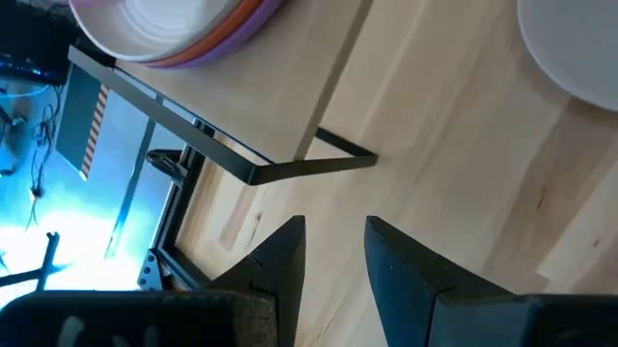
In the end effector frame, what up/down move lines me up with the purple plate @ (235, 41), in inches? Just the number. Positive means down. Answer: -2.6
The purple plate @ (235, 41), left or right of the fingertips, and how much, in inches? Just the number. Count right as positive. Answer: -2.1
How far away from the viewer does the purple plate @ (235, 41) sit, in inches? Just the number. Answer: 6.7
